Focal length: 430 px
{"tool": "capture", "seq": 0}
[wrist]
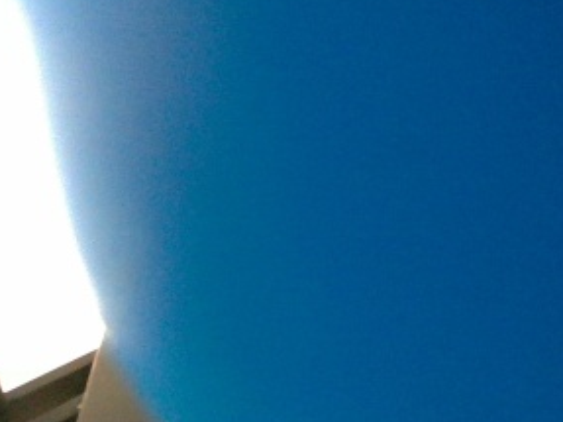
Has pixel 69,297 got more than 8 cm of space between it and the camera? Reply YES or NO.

YES

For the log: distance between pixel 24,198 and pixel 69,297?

Approximately 6.2 cm.

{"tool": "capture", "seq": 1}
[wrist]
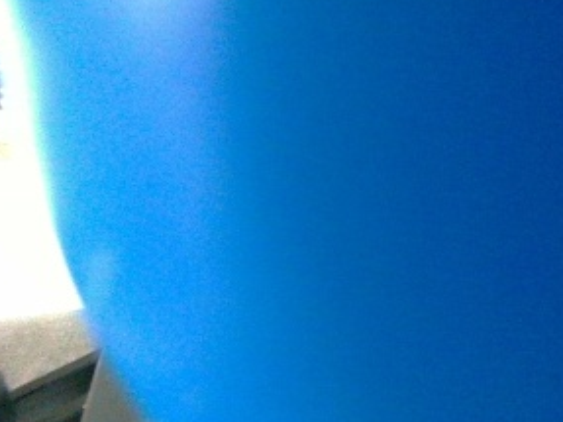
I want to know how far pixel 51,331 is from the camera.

Depth: 44.2 cm.

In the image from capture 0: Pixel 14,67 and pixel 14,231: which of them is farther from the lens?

It would be pixel 14,67.

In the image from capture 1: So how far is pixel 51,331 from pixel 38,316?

It comes to 3.0 cm.

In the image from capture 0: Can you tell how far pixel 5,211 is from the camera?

Roughly 20.5 cm from the viewpoint.

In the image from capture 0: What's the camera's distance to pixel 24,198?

Depth: 20.8 cm.

